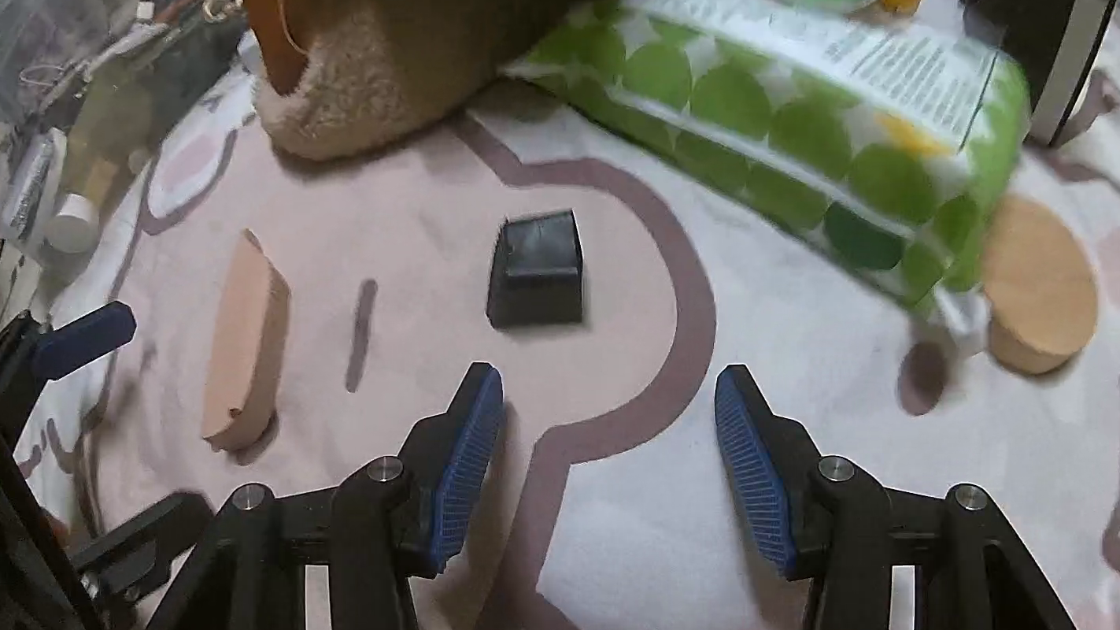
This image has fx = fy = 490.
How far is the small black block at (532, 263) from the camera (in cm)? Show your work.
True span ~ 3.2 cm
Opposite edges: (529, 218), (537, 324)
Span in the image = sqrt((537 - 529)**2 + (324 - 218)**2) = 106 px
Depth = focal length * true span / span in the image = 490 * 3.2 / 106 = 14.8 cm
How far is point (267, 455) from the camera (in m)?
0.125
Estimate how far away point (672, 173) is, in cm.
17.1
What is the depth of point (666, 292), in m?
0.148
